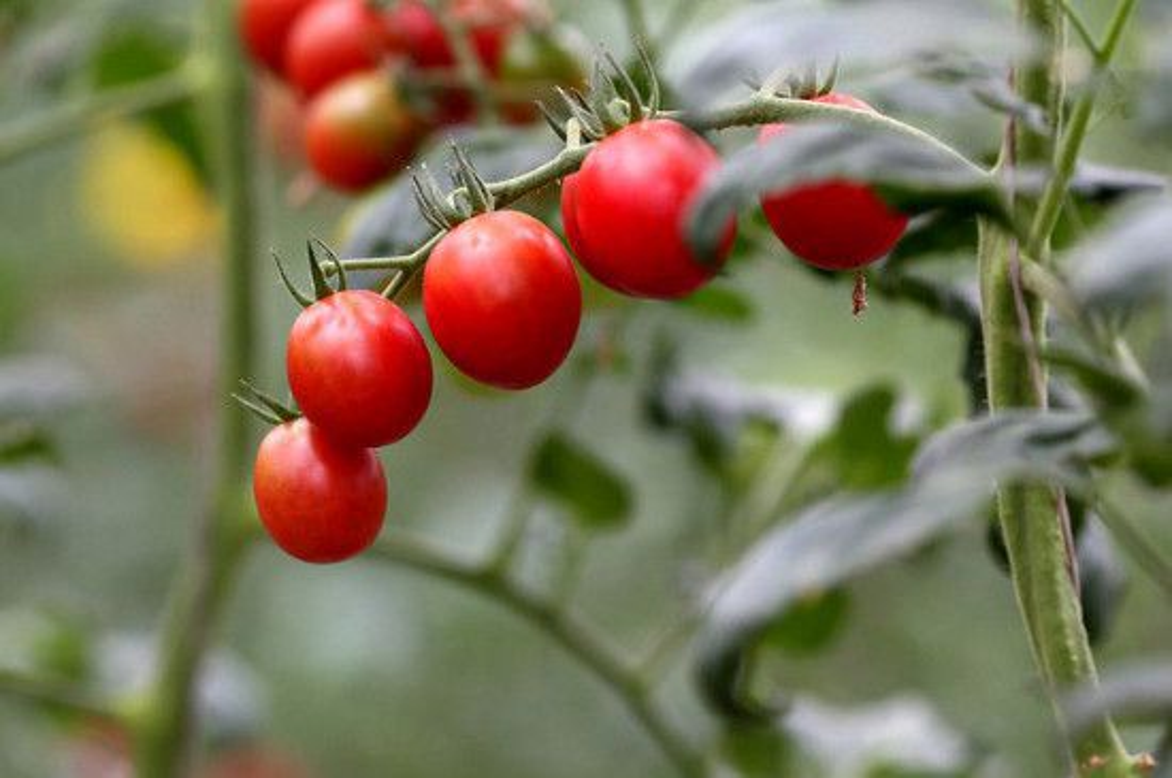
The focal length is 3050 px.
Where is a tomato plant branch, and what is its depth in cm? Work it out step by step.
Pixel: (700, 120)
Endpoints: (342, 261), (949, 146)
Span in the image = √((949 - 342)² + (261 - 146)²) = 618 px
Actual span ≈ 10.4 cm
Distance = focal length × actual span / span in the image = 3050 × 10.4 / 618 = 51.3 cm
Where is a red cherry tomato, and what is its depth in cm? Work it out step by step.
Pixel: (640, 209)
Endpoints: (638, 295), (644, 122)
Span in the image = √((644 - 638)² + (295 - 122)²) = 173 px
Actual span ≈ 2.9 cm
Distance = focal length × actual span / span in the image = 3050 × 2.9 / 173 = 51.1 cm
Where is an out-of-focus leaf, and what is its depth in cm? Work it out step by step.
Pixel: (883, 527)
Endpoints: (704, 642), (1075, 412)
Span in the image = √((1075 - 704)² + (642 - 412)²) = 437 px
Actual span ≈ 7.0 cm
Distance = focal length × actual span / span in the image = 3050 × 7.0 / 437 = 48.9 cm
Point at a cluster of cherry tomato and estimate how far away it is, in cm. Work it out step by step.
Pixel: (510, 308)
Endpoints: (254, 474), (868, 109)
Span in the image = √((868 - 254)² + (474 - 109)²) = 714 px
Actual span ≈ 12.6 cm
Distance = focal length × actual span / span in the image = 3050 × 12.6 / 714 = 53.8 cm
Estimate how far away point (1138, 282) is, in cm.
42.6
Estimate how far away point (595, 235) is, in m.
0.524
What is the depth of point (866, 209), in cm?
51.8
